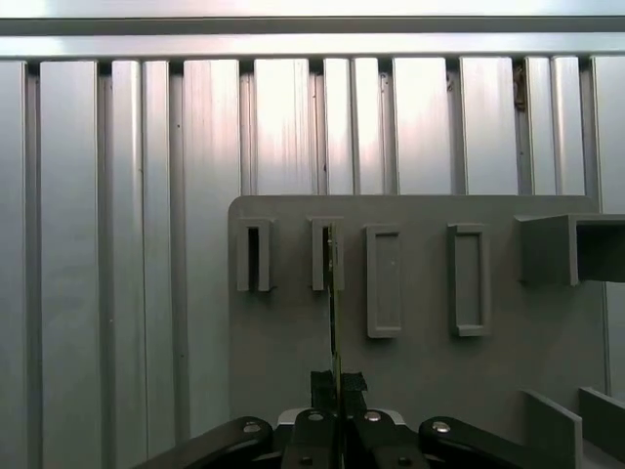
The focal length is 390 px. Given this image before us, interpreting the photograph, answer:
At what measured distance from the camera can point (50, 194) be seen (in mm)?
213

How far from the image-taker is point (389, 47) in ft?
0.729

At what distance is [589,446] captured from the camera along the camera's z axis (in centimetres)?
20.1

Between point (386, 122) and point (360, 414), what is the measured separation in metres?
0.162

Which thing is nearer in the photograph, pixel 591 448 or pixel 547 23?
pixel 591 448

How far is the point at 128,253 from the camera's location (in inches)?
8.43

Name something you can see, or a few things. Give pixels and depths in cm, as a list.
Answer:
- tray (420, 371): 20.9 cm
- ribbed metal table (117, 244): 21.4 cm

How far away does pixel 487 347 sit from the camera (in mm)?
211

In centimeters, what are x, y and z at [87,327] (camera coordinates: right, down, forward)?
(-12.3, 4.8, 21.1)

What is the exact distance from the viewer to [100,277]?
0.212 m

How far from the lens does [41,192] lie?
0.214 metres

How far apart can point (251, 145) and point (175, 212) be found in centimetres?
5.8

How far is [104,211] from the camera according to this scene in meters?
0.216

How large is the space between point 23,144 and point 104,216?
61 millimetres

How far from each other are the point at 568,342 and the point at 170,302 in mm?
223

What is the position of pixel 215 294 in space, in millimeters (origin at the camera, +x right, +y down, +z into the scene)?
(-53, 30, 214)
